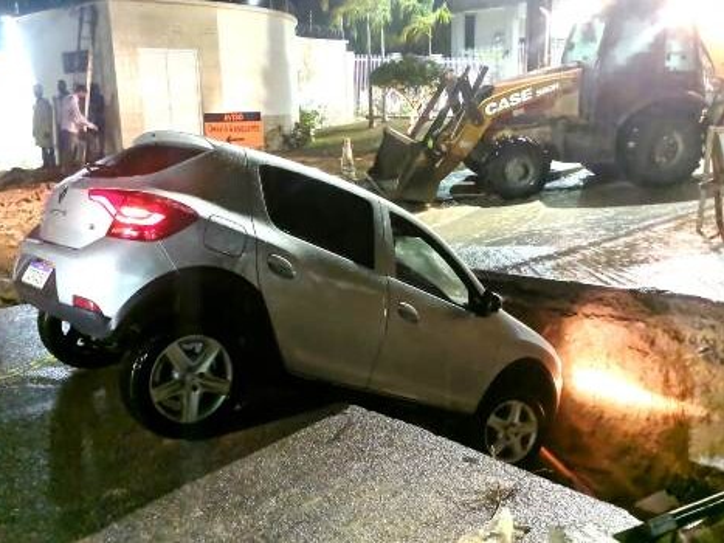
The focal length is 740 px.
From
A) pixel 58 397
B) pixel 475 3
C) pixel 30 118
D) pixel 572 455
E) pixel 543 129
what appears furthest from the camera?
pixel 475 3

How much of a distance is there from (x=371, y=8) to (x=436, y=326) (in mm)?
16349

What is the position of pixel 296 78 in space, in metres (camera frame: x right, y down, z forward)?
(-1.57, -4.66, 17.95)

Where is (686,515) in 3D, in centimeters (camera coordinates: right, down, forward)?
(86, 65, 198)

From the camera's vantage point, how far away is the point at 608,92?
35.3ft

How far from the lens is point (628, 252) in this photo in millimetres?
7782

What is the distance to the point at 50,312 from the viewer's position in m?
4.05

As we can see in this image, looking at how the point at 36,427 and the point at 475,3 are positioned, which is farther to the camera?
the point at 475,3

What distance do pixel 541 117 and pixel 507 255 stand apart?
378cm

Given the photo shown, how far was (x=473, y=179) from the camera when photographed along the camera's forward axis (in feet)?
39.1

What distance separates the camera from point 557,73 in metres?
10.9

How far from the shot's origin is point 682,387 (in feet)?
20.6

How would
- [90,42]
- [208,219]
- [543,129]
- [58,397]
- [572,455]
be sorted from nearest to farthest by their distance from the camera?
[208,219], [58,397], [572,455], [543,129], [90,42]

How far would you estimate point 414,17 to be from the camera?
20784 mm

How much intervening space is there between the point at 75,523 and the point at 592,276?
509 centimetres

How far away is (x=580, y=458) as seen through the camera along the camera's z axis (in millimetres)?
6260

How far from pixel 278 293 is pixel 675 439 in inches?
158

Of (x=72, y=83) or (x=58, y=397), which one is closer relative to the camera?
(x=58, y=397)

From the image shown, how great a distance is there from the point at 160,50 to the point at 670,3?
912 cm

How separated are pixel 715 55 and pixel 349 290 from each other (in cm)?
970

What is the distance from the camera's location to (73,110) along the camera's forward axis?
1367 centimetres

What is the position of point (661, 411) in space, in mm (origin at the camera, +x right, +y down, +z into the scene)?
(2579, 1210, 6452)

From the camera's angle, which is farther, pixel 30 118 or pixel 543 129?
pixel 30 118
